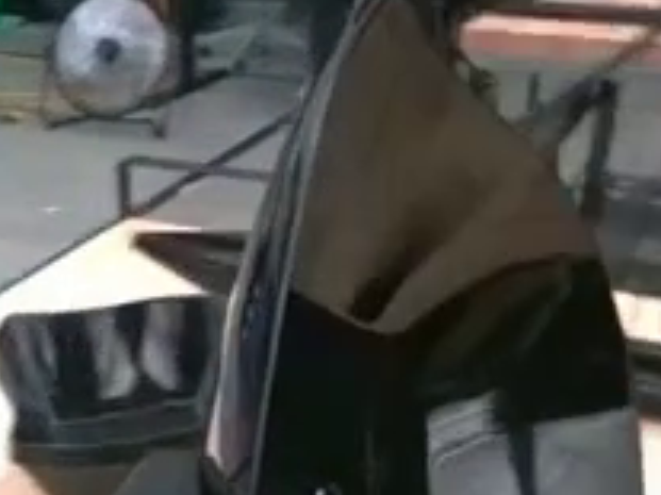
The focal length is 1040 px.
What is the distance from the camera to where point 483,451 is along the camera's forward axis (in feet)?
0.50

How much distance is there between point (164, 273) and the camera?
47.5 cm

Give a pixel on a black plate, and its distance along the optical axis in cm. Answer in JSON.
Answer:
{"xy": [435, 381], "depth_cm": 14.4}

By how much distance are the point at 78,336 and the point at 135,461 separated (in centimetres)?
7.3

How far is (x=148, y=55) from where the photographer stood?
441.1cm

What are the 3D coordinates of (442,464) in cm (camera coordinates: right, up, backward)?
(1.5, -3.0, -14.6)

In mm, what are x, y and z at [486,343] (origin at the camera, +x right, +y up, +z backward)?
(21, -14, -152)

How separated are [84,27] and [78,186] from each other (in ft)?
2.88

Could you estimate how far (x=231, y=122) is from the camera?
4436 millimetres

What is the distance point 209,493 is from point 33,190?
3954mm

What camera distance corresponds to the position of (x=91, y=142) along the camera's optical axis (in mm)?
4332

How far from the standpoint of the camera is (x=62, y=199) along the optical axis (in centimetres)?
375.1

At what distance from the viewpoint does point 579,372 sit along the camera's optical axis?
163 mm

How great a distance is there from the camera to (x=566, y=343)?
0.531ft
